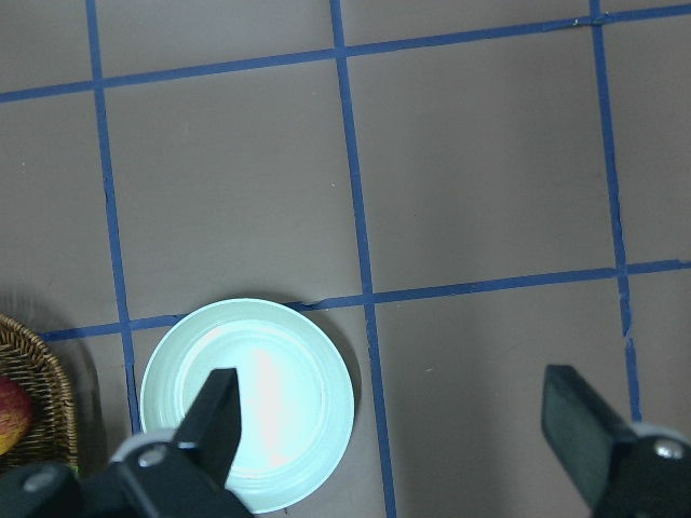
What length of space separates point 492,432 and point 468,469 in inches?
1.71

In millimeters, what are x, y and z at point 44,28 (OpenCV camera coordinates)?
(-304, -225, 493)

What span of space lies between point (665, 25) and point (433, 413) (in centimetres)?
42.7

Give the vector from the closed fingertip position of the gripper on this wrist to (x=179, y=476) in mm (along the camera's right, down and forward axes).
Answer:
(-44, 2, -66)

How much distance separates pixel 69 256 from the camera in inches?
19.42

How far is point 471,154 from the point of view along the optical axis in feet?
1.57

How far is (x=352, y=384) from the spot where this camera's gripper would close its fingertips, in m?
0.33

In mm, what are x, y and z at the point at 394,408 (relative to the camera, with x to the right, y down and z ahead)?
(38, 145, 482)

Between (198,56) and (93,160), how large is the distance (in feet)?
0.47

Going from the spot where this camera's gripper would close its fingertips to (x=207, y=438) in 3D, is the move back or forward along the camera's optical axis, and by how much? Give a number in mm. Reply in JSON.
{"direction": "back", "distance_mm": 46}

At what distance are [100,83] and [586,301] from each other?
51.2cm

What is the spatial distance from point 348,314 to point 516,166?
0.21 meters

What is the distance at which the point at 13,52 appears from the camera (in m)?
0.49

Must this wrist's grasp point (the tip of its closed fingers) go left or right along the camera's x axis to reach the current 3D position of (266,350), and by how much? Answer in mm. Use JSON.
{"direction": "left", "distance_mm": 95}

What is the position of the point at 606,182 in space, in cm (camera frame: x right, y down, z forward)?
(23.7, -7.0, 47.4)

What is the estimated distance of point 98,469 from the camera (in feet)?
1.62

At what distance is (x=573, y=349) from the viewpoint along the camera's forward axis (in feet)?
1.56

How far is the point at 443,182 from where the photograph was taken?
47.9 centimetres

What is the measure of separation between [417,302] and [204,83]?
0.29m

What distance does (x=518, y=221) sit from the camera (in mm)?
477

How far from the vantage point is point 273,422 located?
481 mm

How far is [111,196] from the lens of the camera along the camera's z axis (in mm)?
491

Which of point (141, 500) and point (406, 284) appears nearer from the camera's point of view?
point (141, 500)

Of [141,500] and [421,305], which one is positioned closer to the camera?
[141,500]
